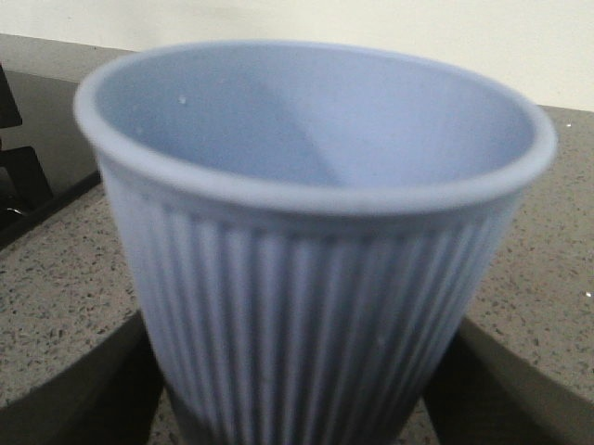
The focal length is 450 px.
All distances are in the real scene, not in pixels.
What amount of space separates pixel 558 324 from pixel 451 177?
0.395 feet

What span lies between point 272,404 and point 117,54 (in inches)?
19.06

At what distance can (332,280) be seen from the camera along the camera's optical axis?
0.188ft

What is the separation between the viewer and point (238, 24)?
414 millimetres

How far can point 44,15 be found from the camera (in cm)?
50.3

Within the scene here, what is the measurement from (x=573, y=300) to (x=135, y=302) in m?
0.185

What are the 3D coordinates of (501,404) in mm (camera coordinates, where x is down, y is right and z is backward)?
(34, 35, -80)

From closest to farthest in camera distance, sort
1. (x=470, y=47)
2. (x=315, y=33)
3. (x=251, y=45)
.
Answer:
(x=251, y=45), (x=470, y=47), (x=315, y=33)

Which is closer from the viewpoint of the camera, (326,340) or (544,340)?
(326,340)

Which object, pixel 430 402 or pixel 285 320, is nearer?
pixel 285 320

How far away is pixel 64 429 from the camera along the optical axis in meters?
0.067

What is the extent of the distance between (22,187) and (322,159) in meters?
0.210

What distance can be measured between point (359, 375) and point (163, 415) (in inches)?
4.23

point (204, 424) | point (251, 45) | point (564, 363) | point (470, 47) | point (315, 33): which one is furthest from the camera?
point (315, 33)

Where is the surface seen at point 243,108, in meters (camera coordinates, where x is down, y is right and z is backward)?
(-0.026, -0.014, -0.114)

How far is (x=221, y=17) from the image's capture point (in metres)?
0.416

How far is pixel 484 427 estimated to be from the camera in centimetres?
8.6

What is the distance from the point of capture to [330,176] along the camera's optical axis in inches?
4.91

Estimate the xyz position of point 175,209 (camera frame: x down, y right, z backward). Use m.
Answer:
(0.000, -0.015, -0.056)

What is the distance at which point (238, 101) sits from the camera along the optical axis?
0.368 feet

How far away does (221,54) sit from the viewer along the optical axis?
105mm

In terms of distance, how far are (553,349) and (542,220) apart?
0.087 meters
